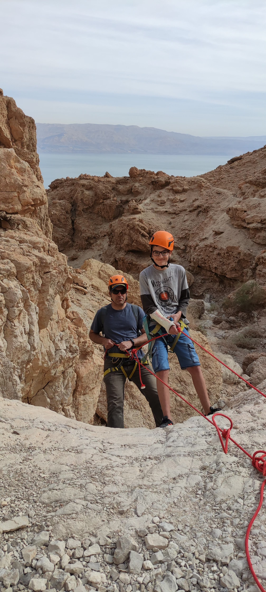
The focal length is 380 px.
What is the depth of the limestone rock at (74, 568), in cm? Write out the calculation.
Edge pixels: (64, 568), (83, 568)
Physical size ≈ 8.8 cm
Size in pixels = 83 - 64 = 19 px
Distance from the camera = focal length * physical size / size in pixels = 380 * 8.8 / 19 = 176.0 cm
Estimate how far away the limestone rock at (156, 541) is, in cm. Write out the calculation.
Edge pixels: (144, 541), (168, 541)
Physical size ≈ 11.6 cm
Size in pixels = 168 - 144 = 24 px
Distance from the camera = focal length * physical size / size in pixels = 380 * 11.6 / 24 = 183.7 cm
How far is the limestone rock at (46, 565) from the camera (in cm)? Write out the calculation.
Edge pixels: (35, 565), (54, 565)
Physical size ≈ 8.5 cm
Size in pixels = 54 - 35 = 19 px
Distance from the camera = focal length * physical size / size in pixels = 380 * 8.5 / 19 = 170.0 cm
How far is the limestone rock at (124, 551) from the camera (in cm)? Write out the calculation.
Edge pixels: (113, 561), (136, 542)
Physical size ≈ 14.4 cm
Size in pixels = sqrt((136 - 113)^2 + (561 - 542)^2) = 30 px
Distance from the camera = focal length * physical size / size in pixels = 380 * 14.4 / 30 = 182.4 cm
